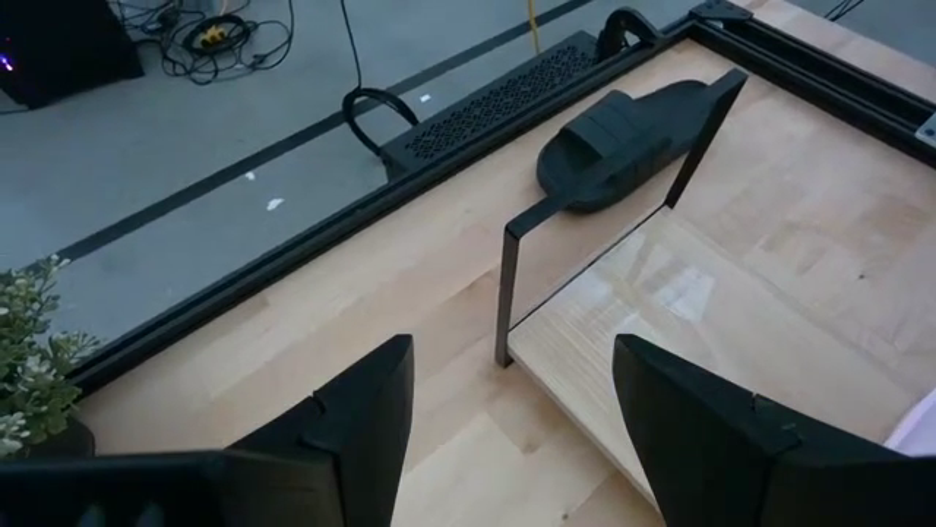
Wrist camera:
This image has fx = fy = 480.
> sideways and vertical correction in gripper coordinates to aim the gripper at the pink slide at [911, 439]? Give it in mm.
278 mm to the right, 156 mm down
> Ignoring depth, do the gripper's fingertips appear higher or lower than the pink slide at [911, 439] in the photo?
higher
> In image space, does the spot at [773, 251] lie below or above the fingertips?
above
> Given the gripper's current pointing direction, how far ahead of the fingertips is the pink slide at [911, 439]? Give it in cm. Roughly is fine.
16 cm
